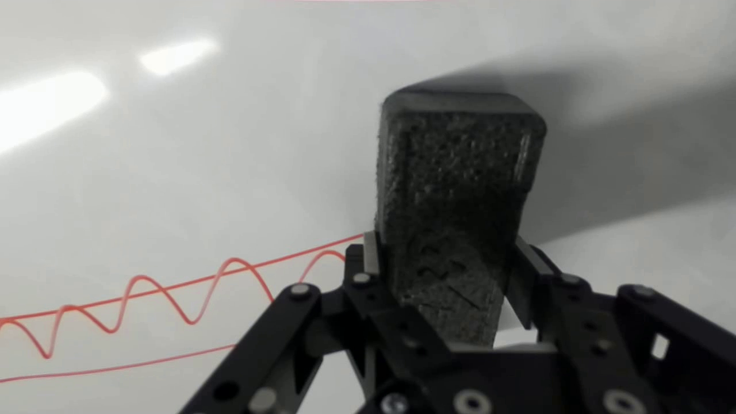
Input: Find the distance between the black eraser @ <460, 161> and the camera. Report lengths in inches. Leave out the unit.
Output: 5.0
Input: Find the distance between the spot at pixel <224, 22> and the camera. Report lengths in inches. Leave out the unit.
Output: 5.5
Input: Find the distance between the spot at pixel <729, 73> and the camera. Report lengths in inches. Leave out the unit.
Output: 6.2
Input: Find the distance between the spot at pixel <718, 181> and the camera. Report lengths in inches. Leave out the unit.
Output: 7.0
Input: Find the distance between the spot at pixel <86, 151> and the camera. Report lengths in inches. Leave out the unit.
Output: 6.2
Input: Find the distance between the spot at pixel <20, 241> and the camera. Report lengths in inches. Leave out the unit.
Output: 7.0
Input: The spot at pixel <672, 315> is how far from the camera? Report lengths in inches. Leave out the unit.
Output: 4.2
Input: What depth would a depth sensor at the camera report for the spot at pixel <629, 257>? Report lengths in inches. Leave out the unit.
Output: 7.6
